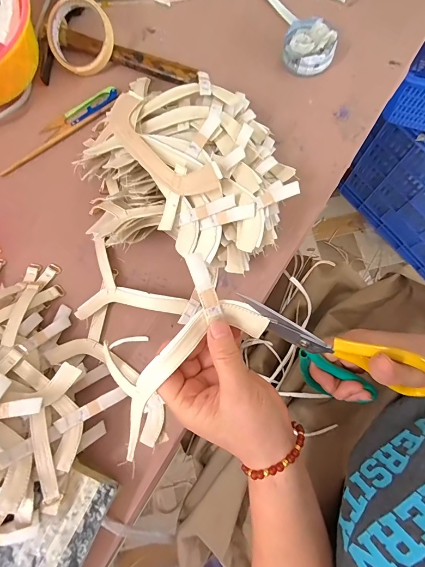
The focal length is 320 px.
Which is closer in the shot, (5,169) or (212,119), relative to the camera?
(212,119)

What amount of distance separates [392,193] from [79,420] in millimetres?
1034

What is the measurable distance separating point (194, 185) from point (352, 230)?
0.958 metres

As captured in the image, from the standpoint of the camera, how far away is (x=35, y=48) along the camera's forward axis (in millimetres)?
422

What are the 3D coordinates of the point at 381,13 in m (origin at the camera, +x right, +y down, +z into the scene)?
(0.274, -0.437, 0.520)

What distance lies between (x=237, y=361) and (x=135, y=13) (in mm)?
539

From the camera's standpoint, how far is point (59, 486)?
30.4 centimetres

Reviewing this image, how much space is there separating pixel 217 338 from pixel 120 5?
53.6 cm

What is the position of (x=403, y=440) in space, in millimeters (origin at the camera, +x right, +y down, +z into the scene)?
(165, 136, 277)

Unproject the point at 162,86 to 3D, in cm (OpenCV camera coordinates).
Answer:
(-7.1, -28.0, 45.5)

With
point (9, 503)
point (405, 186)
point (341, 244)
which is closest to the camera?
point (9, 503)

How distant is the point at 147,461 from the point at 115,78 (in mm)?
503

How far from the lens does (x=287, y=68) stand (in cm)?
45.0

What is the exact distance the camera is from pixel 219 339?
24.0cm

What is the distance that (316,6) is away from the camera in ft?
1.575

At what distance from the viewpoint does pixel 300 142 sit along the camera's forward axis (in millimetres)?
429

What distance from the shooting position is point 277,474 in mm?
233

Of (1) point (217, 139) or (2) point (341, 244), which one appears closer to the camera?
(1) point (217, 139)

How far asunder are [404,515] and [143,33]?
2.087 feet

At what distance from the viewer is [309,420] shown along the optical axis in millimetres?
362

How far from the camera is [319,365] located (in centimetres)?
29.7

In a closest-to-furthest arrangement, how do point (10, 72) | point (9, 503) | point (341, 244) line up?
point (9, 503)
point (10, 72)
point (341, 244)

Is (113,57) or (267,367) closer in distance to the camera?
(267,367)
